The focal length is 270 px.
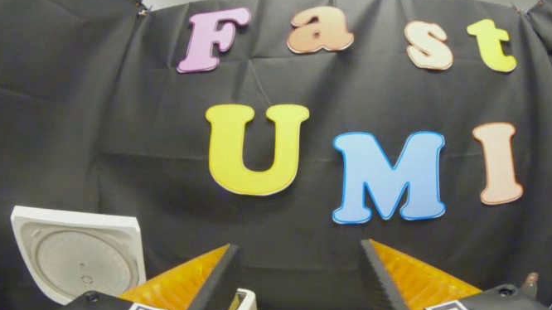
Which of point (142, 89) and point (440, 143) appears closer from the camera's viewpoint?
point (440, 143)

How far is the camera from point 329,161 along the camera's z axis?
2.705 ft

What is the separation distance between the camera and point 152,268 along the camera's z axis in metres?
0.878

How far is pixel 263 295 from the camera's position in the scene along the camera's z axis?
0.817 meters

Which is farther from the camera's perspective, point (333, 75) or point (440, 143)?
point (333, 75)

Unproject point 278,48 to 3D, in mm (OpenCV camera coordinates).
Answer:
(3, -454, 924)

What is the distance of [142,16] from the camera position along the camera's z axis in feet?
3.572

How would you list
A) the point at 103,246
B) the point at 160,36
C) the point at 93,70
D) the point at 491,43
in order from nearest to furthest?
the point at 103,246
the point at 491,43
the point at 93,70
the point at 160,36

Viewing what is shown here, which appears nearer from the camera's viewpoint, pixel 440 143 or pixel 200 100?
pixel 440 143

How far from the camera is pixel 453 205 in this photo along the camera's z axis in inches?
26.55

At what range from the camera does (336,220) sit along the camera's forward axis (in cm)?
79.3

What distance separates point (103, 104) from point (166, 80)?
1.069 feet

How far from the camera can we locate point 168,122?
95.5cm

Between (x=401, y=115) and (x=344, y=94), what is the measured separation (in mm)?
208

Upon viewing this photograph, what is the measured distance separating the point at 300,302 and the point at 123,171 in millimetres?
871

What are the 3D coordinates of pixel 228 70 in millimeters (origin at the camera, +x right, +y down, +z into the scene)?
(-187, -364, 952)

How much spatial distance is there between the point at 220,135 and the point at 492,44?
108.1 cm

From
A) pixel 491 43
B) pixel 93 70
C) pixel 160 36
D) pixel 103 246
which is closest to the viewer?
pixel 103 246

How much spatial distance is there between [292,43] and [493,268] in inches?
45.88

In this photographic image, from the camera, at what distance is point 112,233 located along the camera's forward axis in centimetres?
40.3

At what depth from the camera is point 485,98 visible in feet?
2.187

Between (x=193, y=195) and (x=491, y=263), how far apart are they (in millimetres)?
1044

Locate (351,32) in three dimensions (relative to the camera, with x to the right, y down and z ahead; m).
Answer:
(0.279, -0.516, 0.860)
